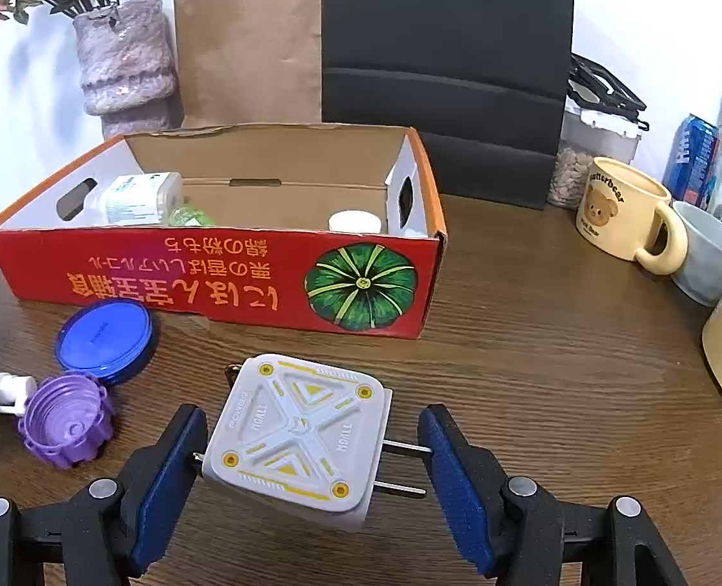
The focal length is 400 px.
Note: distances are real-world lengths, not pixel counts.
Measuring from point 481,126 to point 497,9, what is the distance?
0.127 metres

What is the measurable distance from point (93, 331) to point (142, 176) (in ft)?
0.609

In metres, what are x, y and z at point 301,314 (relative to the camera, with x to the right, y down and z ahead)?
(-0.034, 0.012, 0.222)

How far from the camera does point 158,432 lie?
0.167m

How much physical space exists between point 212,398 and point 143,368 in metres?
0.050

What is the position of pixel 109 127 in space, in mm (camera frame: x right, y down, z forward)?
(-325, -225, 407)

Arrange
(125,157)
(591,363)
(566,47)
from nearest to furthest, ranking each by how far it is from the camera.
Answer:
(591,363), (566,47), (125,157)

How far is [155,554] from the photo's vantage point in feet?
0.193

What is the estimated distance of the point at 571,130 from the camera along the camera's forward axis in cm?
35.5

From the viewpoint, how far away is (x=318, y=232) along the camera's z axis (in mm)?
187

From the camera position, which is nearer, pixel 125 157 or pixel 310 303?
pixel 310 303

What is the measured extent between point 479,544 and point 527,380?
0.163 m

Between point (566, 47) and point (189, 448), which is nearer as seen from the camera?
point (189, 448)

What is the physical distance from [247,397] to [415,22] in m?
0.373

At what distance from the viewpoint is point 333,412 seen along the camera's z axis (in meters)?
0.096

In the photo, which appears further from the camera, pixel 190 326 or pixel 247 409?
pixel 190 326

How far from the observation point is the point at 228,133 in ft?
1.213

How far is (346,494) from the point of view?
83 millimetres

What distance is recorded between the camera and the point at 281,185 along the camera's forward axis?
1.317 ft

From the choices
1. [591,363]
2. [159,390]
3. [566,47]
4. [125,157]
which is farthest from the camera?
[125,157]

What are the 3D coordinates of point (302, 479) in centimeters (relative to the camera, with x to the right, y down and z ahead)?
(-1.3, 4.4, 8.4)

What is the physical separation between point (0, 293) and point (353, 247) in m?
0.319

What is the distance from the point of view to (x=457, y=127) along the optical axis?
0.370 meters
